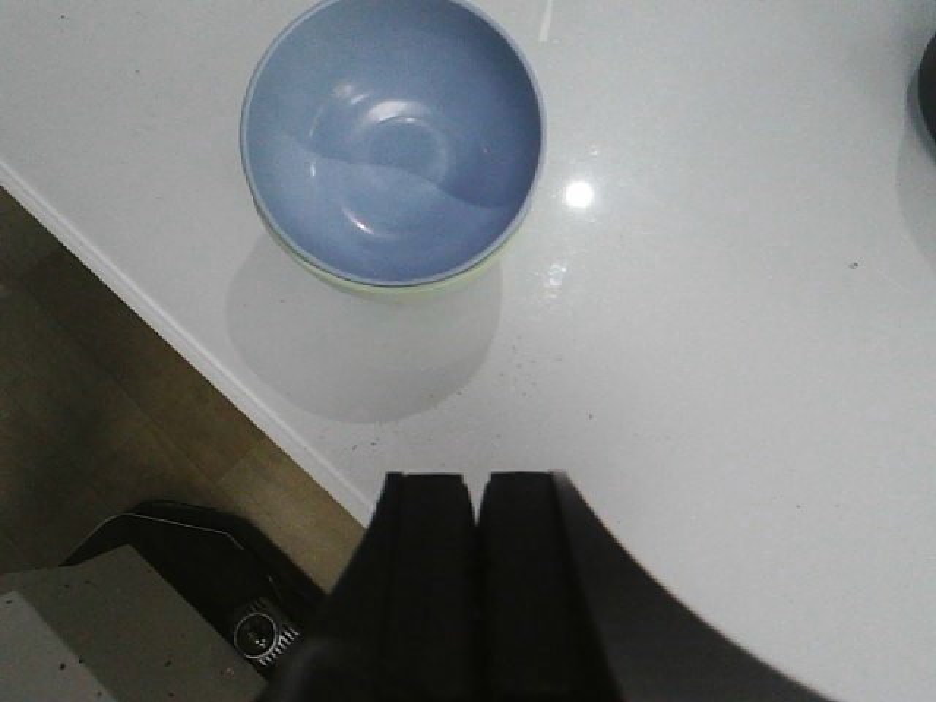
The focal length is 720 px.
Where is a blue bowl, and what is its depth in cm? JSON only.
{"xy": [391, 120], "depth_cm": 37.3}
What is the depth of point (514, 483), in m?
0.111
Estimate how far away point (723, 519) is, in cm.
34.1
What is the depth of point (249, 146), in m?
0.318
